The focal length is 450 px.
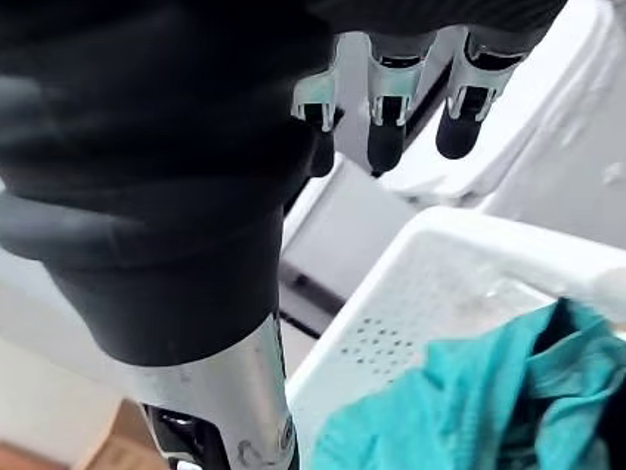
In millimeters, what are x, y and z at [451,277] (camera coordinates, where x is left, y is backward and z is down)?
(-129, -412, 40)

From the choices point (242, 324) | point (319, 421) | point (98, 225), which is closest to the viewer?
point (98, 225)

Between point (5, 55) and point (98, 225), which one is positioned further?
point (98, 225)

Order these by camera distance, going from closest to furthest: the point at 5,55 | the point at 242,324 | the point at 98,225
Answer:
1. the point at 5,55
2. the point at 98,225
3. the point at 242,324

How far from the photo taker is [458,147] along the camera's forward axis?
188 millimetres

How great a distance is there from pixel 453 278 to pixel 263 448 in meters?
0.327

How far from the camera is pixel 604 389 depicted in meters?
0.247

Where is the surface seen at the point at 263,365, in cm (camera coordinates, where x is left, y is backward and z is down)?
(1.2, -10.9, 3.2)

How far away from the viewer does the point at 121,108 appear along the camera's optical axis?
54mm

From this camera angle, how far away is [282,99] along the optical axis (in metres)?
0.066

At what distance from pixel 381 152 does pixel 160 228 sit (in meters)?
0.150

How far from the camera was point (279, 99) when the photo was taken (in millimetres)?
65

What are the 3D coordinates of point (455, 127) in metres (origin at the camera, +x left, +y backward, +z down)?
(-0.057, -0.179, -0.042)

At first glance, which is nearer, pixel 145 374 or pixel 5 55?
pixel 5 55

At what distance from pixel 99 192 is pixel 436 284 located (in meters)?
0.383

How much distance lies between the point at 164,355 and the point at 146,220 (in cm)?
4.2

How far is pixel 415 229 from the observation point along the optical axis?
40.5 centimetres

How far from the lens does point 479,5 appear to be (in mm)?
82

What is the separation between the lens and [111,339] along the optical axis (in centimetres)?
9.6

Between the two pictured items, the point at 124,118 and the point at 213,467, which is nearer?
the point at 124,118

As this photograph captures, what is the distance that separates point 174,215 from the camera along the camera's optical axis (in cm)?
6.4

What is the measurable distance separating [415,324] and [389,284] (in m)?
0.048

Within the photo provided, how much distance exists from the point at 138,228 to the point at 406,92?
0.436 ft
